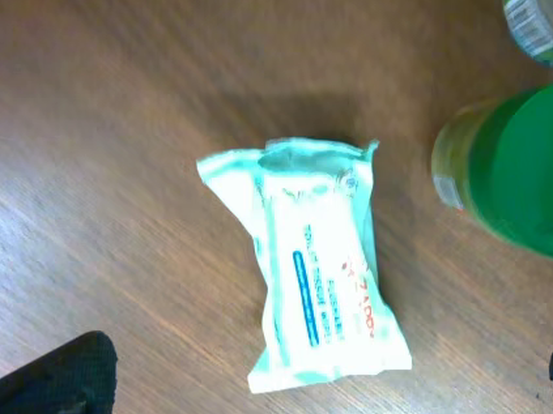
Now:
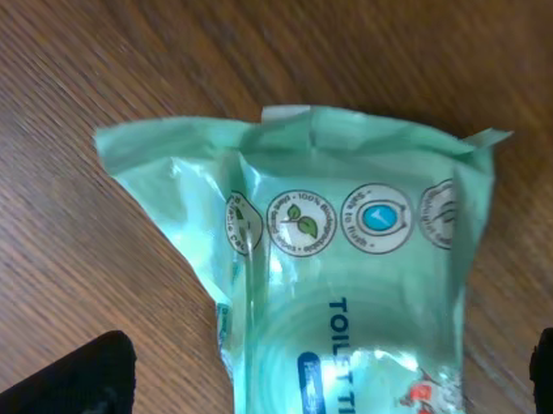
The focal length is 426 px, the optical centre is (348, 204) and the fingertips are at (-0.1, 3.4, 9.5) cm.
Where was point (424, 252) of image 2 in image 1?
[341, 202]
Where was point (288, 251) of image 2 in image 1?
[283, 209]
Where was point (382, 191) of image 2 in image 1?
[321, 177]
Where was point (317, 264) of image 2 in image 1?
[296, 213]
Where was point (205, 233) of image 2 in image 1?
[246, 204]
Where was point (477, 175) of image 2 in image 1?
[365, 164]
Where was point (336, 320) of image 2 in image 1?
[306, 235]
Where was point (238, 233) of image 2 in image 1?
[261, 202]
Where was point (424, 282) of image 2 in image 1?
[343, 215]
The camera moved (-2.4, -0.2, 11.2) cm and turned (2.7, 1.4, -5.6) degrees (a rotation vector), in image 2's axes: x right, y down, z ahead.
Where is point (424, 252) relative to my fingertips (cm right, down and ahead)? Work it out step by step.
Match in image 1: (341, 202)
Lens distortion: small
With the camera's turn undone = (341, 202) rotated by (-2.7, -1.4, 5.6) degrees = (330, 221)
Disparity in x = 330 − 424 = -94 px
Pixels from centre = 330 − 348 = -18 px
Depth = (focal length × move right − pixels from centre × move ahead) / disparity = (426 × (-2.4) − (-18) × 11.2) / (-94) = (-1022.4 − (-201.6)) / (-94) = -820.8 / (-94) = 8.7 cm
Right of the camera = (x − centre x) × depth / focal length = (424 − 348) × 8.7 / 426 = 1.6 cm
Down from the camera = (y − centre y) × depth / focal length = (252 − 204) × 8.7 / 426 = 1.0 cm
Offset = (right, down, depth) − fingertips = (1.6, 1.0, 8.7) − (-0.1, 3.4, 9.5) = (1.7, -2.4, -0.8) cm
Between the fingers? no
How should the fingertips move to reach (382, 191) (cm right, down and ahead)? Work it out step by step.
Match in image 1: (321, 177)
Lens distortion: small
With the camera's turn undone = (321, 177) rotated by (-2.7, -1.4, 5.6) degrees = (312, 194)
Disparity in x = 312 − 382 = -70 px
Pixels from centre = 312 − 348 = -36 px
Depth = (focal length × move right − pixels from centre × move ahead) / disparity = (426 × (-2.4) − (-36) × 11.2) / (-70) = (-1022.4 − (-403.2)) / (-70) = -619.2 / (-70) = 8.8 cm
Right of the camera = (x − centre x) × depth / focal length = (382 − 348) × 8.8 / 426 = 0.7 cm
Down from the camera = (y − centre y) × depth / focal length = (191 − 204) × 8.8 / 426 = -0.3 cm
Offset = (right, down, depth) − fingertips = (0.7, -0.3, 8.8) − (-0.1, 3.4, 9.5) = (0.8, -3.7, -0.7) cm
Between the fingers? no
